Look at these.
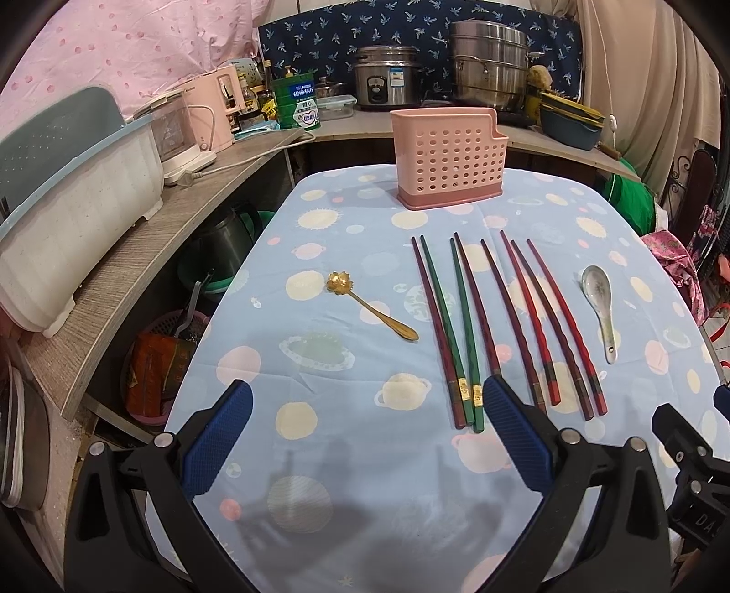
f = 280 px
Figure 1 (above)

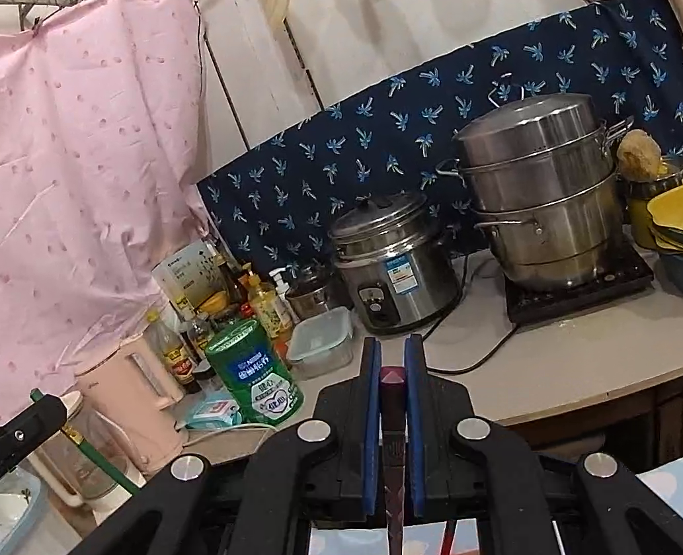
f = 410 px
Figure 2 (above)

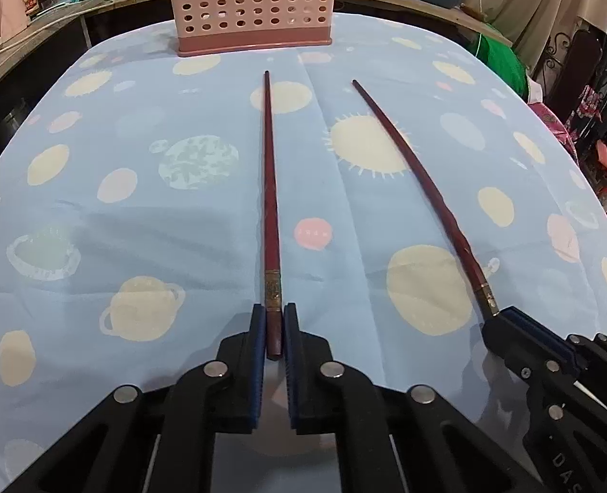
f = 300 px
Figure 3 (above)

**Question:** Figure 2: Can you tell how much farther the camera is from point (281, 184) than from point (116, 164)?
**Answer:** 18.6 cm more distance.

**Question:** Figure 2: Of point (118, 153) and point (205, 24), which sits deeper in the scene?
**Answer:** The farther one is point (205, 24).

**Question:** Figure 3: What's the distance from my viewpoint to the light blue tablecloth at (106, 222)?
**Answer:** 14.3 cm.

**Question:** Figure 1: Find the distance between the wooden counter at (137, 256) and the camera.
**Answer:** 29.5 cm, roughly.

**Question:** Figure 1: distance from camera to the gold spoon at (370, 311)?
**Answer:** About 27.6 cm.

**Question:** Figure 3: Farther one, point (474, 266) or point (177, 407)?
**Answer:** The farther one is point (474, 266).

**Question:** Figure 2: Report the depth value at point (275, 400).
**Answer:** Depth: 74.4 cm.

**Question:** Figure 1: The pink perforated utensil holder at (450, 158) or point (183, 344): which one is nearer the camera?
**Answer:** It's the pink perforated utensil holder at (450, 158).

